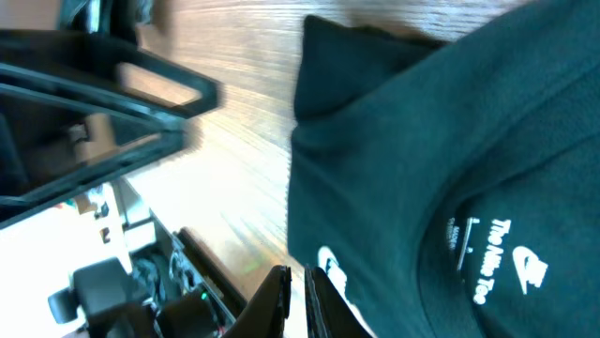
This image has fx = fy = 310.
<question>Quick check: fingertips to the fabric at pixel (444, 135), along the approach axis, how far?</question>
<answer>Roughly 38 millimetres</answer>
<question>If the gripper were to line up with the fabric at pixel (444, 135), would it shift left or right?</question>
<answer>Right</answer>
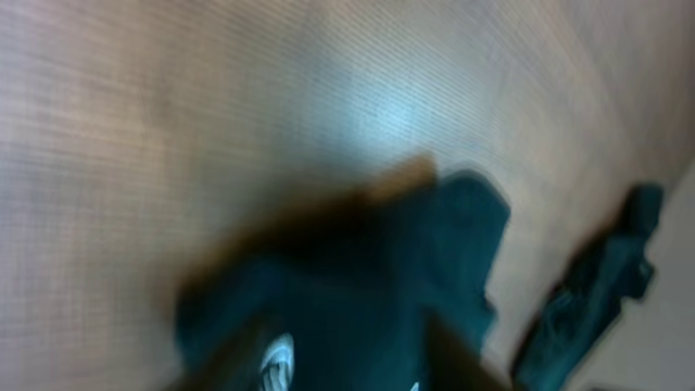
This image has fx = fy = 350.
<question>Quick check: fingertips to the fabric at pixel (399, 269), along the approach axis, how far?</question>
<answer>Roughly 56 millimetres</answer>
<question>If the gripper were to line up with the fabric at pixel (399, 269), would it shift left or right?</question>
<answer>Right</answer>
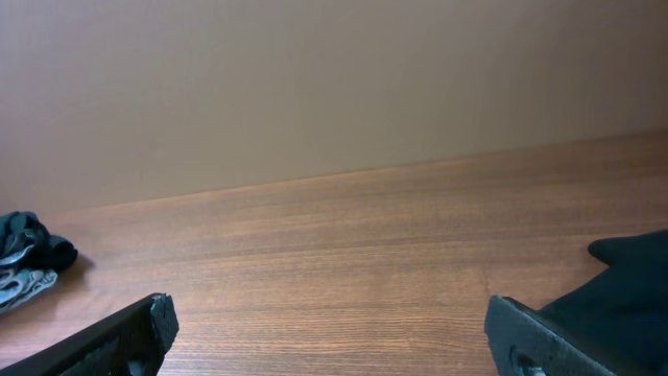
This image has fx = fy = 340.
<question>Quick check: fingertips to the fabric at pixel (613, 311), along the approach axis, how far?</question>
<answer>Roughly 120 millimetres</answer>
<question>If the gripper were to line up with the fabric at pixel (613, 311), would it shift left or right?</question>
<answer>Right</answer>
